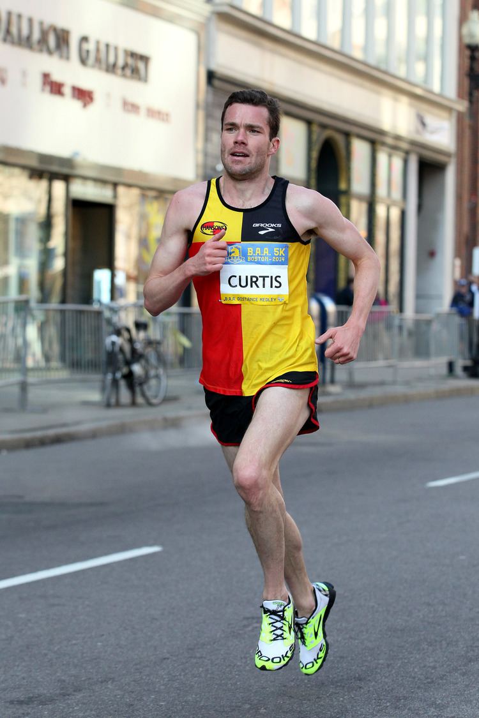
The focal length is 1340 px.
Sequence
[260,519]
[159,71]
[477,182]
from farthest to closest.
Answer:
1. [477,182]
2. [159,71]
3. [260,519]

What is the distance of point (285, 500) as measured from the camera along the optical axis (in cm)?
944

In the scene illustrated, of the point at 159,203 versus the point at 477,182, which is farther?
the point at 477,182

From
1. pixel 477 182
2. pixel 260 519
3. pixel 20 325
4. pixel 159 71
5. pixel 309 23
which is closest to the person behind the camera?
pixel 260 519

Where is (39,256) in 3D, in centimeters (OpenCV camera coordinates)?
(-307, -156, 2059)

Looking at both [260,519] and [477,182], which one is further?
[477,182]

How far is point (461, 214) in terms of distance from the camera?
37.8 m

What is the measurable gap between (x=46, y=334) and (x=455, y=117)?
943 inches

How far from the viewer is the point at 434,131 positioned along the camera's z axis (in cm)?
3541

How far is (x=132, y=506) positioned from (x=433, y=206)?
28.6 metres

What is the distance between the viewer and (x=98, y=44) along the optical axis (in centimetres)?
2148

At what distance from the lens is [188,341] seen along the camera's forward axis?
17.9 meters

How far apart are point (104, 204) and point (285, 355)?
17.9 m

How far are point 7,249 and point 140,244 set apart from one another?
3787 mm

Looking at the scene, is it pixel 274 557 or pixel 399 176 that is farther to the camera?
pixel 399 176

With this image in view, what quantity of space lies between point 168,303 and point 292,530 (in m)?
0.95

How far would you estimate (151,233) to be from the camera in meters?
23.5

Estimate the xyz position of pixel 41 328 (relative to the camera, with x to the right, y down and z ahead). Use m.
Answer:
(-2.26, -0.35, 15.40)

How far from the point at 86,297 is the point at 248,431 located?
1758 centimetres

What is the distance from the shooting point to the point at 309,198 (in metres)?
4.86

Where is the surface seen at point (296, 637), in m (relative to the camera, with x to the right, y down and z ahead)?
(0.23, 1.13, 5.42)

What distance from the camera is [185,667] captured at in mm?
5148

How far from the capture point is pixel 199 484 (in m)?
10.6
